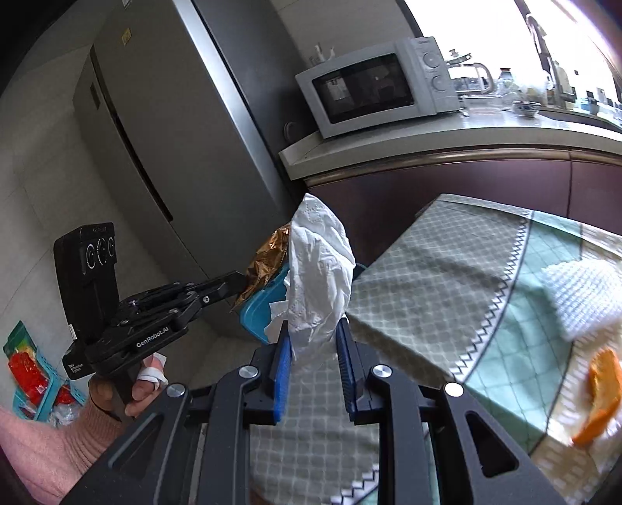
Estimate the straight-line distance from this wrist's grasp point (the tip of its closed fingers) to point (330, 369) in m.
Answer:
0.092

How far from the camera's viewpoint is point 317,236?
0.108 metres

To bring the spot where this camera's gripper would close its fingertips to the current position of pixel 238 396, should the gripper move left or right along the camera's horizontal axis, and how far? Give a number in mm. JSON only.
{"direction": "left", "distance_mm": 24}

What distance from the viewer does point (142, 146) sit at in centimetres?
57.4

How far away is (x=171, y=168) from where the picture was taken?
603mm

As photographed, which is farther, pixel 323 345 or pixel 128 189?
pixel 128 189

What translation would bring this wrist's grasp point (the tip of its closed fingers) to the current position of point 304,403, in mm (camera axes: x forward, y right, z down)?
(55, -8, 81)

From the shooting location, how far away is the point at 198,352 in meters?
1.345

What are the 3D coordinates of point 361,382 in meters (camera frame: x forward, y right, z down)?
(0.073, 0.017, 0.038)

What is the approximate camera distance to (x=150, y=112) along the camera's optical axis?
473mm

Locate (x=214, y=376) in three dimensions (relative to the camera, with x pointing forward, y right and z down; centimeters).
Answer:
(123.4, -58.2, 64.1)

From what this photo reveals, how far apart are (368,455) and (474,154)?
548mm

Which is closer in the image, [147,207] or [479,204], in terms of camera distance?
[479,204]

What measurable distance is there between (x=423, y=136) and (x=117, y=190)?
1.225 metres

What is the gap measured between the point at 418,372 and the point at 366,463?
82 mm

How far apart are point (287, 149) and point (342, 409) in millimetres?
595

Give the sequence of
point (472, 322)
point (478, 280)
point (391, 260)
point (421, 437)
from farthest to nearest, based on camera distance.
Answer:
point (391, 260) → point (478, 280) → point (472, 322) → point (421, 437)

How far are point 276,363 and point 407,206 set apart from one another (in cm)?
55.1

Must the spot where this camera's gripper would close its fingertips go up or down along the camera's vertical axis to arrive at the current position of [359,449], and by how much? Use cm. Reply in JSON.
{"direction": "down", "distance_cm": 9.6}

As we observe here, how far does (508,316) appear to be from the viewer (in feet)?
0.517

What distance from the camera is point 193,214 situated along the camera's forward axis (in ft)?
2.345

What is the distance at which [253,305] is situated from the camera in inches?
16.35

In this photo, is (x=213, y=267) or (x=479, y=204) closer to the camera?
(x=479, y=204)

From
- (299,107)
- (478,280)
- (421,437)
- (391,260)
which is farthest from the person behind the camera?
(299,107)

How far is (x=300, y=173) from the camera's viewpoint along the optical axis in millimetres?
579

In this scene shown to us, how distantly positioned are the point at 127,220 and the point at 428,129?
134.6 cm

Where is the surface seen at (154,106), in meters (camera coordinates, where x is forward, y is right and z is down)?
(0.457, -0.462, -0.474)
